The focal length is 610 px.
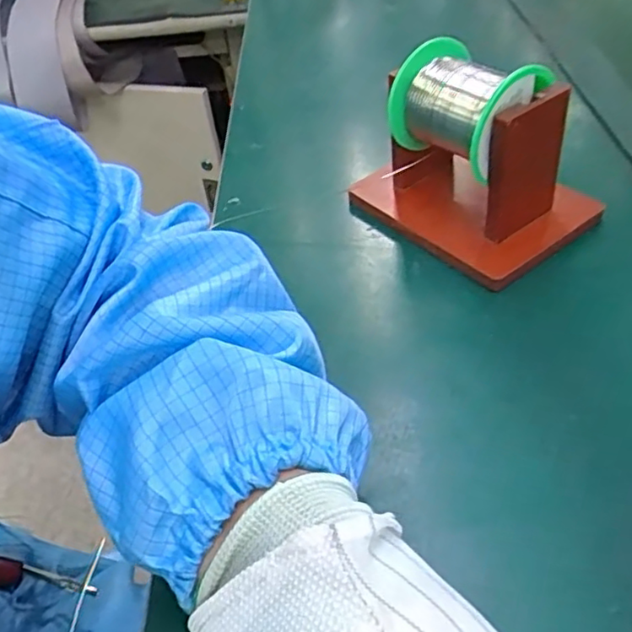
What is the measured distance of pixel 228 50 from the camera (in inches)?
42.79

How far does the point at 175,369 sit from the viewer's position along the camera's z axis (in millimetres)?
214

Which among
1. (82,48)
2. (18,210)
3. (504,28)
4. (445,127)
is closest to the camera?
(18,210)

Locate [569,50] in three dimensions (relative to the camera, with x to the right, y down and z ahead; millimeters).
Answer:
(286, -299, 685)

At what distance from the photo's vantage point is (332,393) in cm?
22.6

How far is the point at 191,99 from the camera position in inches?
40.43

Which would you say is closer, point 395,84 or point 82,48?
point 395,84

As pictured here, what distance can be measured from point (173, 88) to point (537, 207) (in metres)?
0.807

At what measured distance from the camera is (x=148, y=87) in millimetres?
1026

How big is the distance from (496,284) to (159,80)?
88.4 cm

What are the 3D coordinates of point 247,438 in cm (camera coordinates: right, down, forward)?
(-2.3, 4.0, 20.2)

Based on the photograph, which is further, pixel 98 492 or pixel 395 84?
pixel 395 84

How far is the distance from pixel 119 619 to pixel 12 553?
0.082 meters

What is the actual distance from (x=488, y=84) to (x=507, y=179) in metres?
0.053

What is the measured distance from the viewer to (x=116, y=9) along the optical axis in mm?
1079

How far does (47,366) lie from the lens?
0.279 metres

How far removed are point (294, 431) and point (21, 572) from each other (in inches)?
11.30

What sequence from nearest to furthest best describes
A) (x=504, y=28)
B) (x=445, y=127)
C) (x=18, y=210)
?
(x=18, y=210) < (x=445, y=127) < (x=504, y=28)

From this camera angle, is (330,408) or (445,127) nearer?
(330,408)

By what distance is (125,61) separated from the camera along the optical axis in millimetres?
1029

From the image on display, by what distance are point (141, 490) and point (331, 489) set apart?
0.203 feet

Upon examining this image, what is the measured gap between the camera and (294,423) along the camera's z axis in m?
0.206

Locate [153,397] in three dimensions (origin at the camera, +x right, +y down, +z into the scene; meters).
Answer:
(-0.055, 0.028, 0.209)
